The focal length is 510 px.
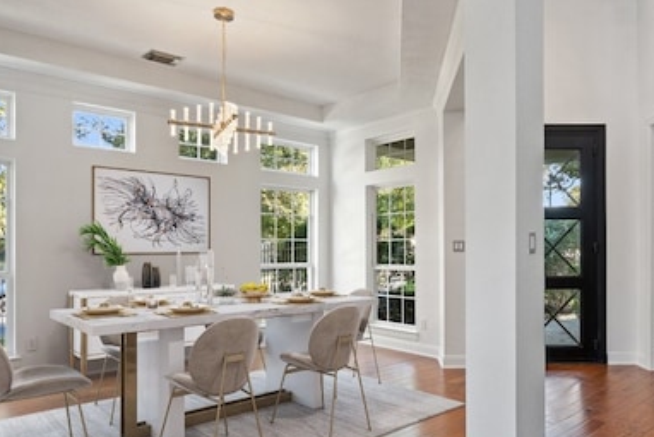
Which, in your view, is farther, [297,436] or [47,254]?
[47,254]

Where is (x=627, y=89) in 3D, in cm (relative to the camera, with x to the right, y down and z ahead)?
(295, -126, 469)

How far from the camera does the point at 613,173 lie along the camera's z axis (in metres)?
4.71

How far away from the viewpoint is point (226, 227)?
6243 mm

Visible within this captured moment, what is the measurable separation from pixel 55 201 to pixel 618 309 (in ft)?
18.1

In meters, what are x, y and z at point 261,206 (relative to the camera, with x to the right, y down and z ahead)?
(-0.79, -0.13, 6.60)

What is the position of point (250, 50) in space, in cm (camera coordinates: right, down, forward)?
(-69, -158, 506)

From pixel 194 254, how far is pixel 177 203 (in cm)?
60

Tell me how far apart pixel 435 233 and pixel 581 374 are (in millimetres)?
2149

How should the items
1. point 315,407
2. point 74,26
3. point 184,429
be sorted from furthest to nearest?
point 74,26 → point 315,407 → point 184,429

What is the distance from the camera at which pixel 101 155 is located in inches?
215

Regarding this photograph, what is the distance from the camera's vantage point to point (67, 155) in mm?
5280

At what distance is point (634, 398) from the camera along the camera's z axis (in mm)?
3532

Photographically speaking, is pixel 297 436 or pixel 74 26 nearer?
pixel 297 436

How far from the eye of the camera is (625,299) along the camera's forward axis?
4.60m

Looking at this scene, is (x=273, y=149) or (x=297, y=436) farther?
(x=273, y=149)

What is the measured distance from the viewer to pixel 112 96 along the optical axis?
5.55 metres

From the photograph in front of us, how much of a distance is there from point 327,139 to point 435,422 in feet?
15.4

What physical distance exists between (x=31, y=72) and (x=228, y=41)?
1836 mm

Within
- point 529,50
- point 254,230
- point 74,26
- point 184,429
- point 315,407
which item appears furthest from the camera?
point 254,230

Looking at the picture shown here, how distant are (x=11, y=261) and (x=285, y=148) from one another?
330 cm

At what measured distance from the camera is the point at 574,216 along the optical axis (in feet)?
15.9

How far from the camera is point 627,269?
4.59m
